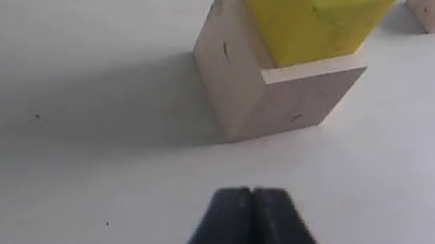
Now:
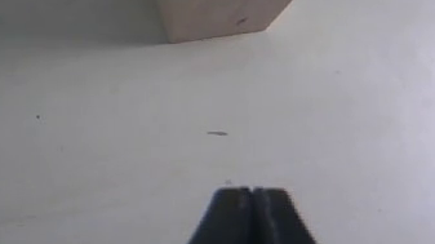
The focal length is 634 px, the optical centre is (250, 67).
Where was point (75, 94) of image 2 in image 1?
[141, 199]
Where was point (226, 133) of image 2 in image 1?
hidden
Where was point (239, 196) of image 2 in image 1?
on the gripper
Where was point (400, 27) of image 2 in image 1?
out of view
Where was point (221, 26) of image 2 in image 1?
[277, 123]
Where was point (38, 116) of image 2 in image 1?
[106, 223]
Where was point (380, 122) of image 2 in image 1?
out of view
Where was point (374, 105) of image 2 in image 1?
out of view
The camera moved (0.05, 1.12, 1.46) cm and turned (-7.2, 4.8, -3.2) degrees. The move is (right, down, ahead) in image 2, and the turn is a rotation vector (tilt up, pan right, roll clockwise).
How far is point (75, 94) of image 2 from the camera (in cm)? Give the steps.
Same point in image 1: (141, 199)
Lens distortion: small
Corrected for the turn = (141, 199) rotated by (7.2, -4.8, 3.2) degrees = (83, 111)
Disparity in y = 111 - 94 = 17 px
Pixels from centre = 111 - 67 = 44 px
Depth = (focal length * move down - pixels from centre * move ahead) / disparity = (634 * 1.12 - 44 * 1.46) / 17 = (710.08 - 64.24) / 17 = 645.84 / 17 = 38.0 cm
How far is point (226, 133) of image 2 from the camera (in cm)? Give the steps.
Same point in image 1: hidden, so can't triangulate
Estimated depth ≈ 41.5 cm
